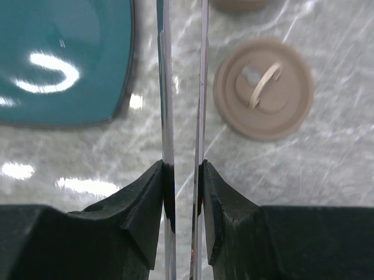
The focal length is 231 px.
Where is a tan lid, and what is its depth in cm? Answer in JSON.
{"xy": [263, 87], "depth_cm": 25.9}
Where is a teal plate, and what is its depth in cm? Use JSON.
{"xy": [59, 58], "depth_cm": 23.7}
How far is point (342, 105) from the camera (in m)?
0.291
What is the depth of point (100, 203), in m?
0.081
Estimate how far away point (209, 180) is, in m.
0.108
